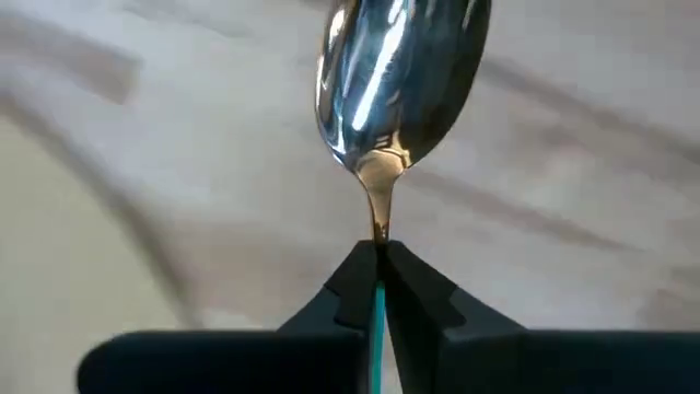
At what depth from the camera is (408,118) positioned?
0.306 ft

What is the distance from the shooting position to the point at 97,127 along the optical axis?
136 millimetres

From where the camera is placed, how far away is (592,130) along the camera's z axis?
0.432 feet

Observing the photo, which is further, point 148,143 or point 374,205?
point 148,143

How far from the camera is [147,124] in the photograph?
0.136 meters

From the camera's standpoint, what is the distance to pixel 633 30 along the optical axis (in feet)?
0.404

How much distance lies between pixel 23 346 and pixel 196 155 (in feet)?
0.400

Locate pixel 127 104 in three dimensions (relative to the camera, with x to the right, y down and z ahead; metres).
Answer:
(-0.085, -0.035, 0.134)

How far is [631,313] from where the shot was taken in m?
0.148

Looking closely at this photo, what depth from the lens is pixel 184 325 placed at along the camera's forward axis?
15.3 cm

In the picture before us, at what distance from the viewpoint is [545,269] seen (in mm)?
145

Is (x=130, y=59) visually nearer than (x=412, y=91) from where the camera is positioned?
No

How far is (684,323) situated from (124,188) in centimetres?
23.7

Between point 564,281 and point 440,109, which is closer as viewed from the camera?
point 440,109

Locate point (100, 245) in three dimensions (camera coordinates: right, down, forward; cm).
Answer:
(-10.3, 2.0, 14.5)

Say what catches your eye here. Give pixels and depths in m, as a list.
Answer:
- green-handled metal spoon [399,77]: 0.089 m

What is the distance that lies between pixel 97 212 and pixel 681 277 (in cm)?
23.7

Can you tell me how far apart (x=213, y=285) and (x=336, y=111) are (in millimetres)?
98
